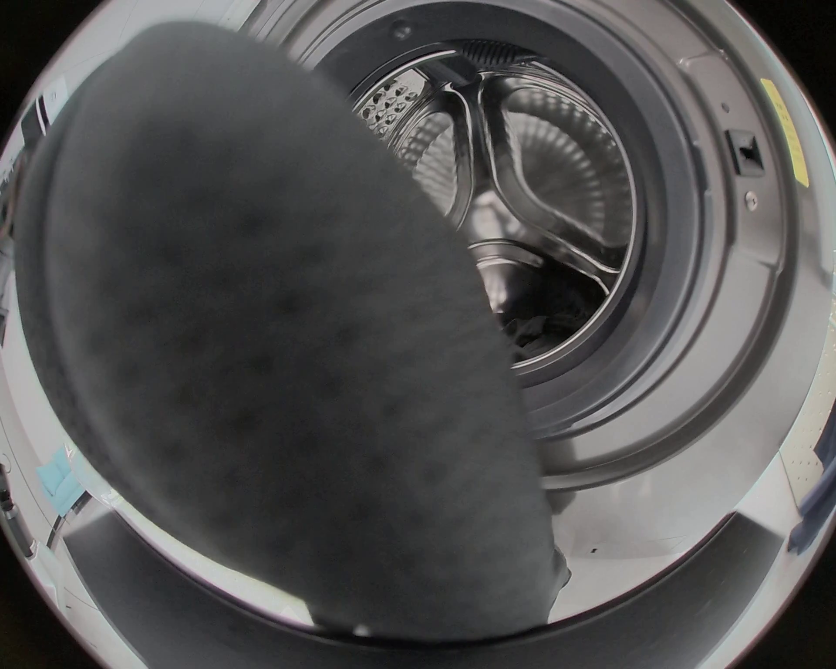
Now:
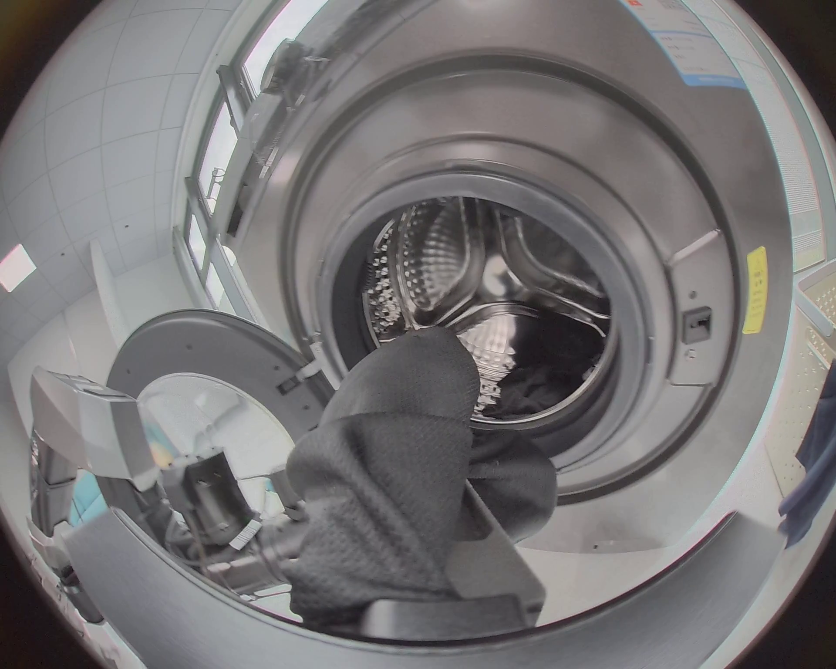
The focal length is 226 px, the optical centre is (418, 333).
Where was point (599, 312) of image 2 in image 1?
[605, 263]
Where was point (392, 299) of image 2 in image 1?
hidden
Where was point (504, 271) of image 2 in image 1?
[497, 206]
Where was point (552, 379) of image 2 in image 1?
[548, 331]
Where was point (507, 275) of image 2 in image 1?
[501, 210]
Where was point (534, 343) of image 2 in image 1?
[528, 298]
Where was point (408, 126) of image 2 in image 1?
out of view
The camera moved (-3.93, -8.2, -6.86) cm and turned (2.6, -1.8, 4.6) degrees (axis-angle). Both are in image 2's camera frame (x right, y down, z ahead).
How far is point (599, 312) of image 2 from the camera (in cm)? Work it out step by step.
Same point in image 1: (605, 263)
Lens distortion: too large to triangulate
Estimated depth: about 34.9 cm
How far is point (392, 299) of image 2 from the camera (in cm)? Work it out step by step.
Same point in image 1: hidden, so can't triangulate
Estimated depth: about 54.2 cm
